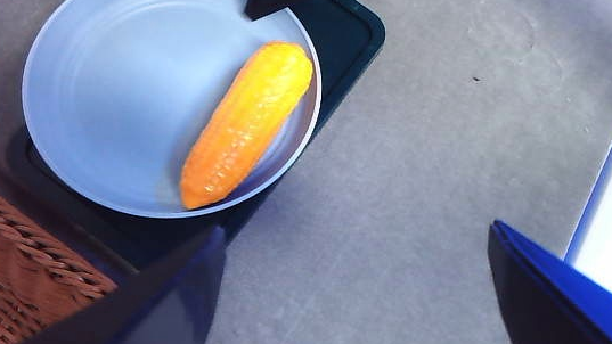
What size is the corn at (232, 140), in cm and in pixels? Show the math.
Actual size ~ 13.4 cm
Edge pixels: (187, 207), (297, 45)
Size in pixels = sqrt((297 - 187)**2 + (207 - 45)**2) = 196 px
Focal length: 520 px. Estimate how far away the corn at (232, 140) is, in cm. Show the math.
Depth = focal length * actual size / size in pixels = 520 * 13.4 / 196 = 35.6 cm
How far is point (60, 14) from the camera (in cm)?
36.3
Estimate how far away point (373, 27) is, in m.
0.449
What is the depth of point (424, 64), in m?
0.450
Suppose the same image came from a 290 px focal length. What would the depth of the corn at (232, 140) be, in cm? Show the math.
Depth = focal length * actual size / size in pixels = 290 * 13.4 / 196 = 19.8 cm
